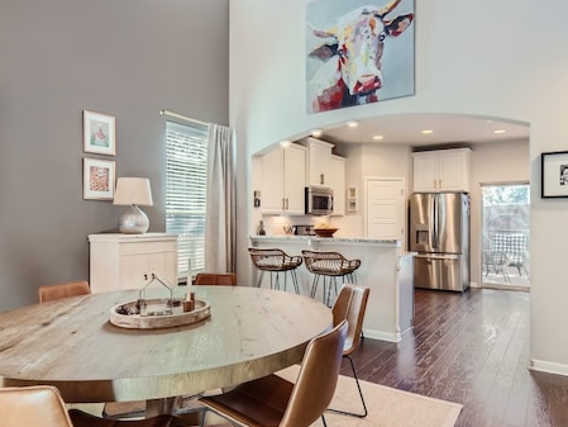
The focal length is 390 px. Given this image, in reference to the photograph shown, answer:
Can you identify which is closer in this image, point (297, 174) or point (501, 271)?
point (297, 174)

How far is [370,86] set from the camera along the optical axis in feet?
13.6

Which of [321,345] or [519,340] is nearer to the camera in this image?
[321,345]

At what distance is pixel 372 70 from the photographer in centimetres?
414

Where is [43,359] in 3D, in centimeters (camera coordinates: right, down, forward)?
(-77, 47, 128)

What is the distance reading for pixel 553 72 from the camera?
3105 millimetres

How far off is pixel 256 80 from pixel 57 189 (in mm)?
2730

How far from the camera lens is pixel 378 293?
160 inches

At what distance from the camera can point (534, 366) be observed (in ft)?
10.1

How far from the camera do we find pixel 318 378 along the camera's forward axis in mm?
1401

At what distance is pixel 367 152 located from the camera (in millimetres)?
6976

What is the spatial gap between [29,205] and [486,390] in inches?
151

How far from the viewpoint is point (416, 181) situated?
716cm

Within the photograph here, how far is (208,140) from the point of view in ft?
16.4

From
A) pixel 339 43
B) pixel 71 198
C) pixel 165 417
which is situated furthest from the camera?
pixel 339 43

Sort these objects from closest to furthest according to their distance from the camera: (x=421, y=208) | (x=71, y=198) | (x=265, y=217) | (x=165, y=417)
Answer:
1. (x=165, y=417)
2. (x=71, y=198)
3. (x=265, y=217)
4. (x=421, y=208)

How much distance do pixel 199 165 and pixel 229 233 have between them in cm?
94

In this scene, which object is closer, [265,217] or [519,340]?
[519,340]

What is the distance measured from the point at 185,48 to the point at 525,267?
21.6 ft

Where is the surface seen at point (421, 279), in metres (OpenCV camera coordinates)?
(2.48, 1.18, 6.91)

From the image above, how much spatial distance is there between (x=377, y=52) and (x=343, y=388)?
326 centimetres

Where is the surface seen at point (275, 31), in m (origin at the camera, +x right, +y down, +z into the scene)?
(-0.10, -2.29, 5.03)

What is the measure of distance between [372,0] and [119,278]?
3.75 metres
